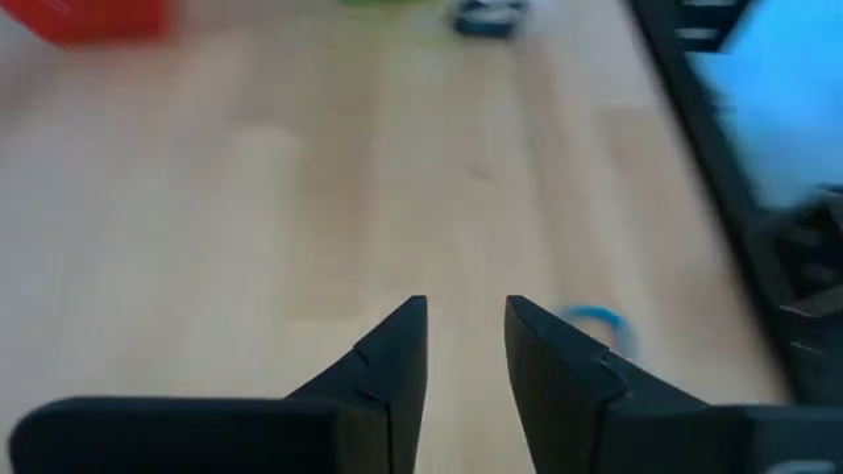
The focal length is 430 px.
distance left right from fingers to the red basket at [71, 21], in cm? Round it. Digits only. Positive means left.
26
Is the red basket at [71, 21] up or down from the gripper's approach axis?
up
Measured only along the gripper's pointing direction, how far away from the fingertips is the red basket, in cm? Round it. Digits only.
24
